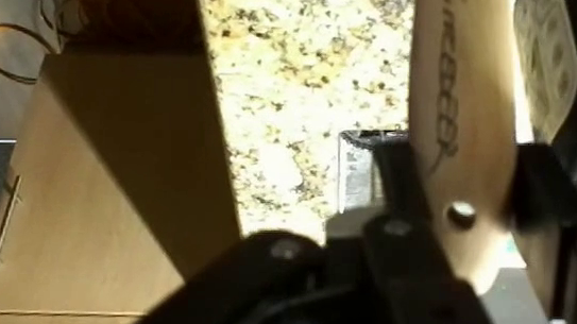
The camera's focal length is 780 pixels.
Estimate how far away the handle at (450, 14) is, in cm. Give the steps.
Real size ≈ 2.0 cm
Edges: (414, 14), (510, 15)
Apparent size = sqrt((510 - 414)^2 + (15 - 14)^2) = 96 px
Distance from the camera = focal length * real size / apparent size = 780 * 2.0 / 96 = 16.2 cm
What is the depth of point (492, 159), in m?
0.161
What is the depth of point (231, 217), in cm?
145.8
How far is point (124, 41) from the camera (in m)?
1.811
